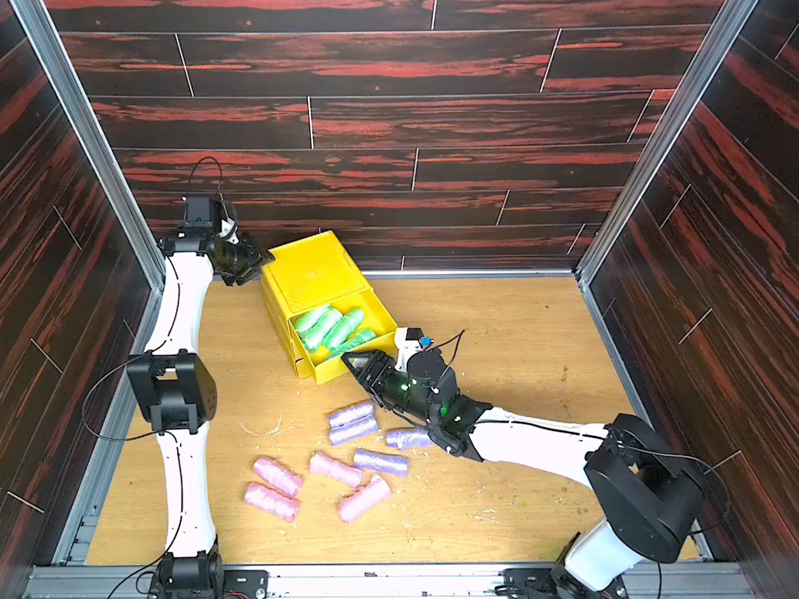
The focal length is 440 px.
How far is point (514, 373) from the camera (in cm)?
103.8
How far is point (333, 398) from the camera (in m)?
0.997
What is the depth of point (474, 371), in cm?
104.2
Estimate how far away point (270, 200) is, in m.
1.063
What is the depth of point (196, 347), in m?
0.625
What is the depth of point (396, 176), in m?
1.013
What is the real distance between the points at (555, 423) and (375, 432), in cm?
44.1
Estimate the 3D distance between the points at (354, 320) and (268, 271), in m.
0.214
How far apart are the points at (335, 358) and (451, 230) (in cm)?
53.5
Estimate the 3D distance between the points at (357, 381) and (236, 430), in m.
0.354
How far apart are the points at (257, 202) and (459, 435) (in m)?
0.729
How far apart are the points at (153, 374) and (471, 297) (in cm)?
83.3
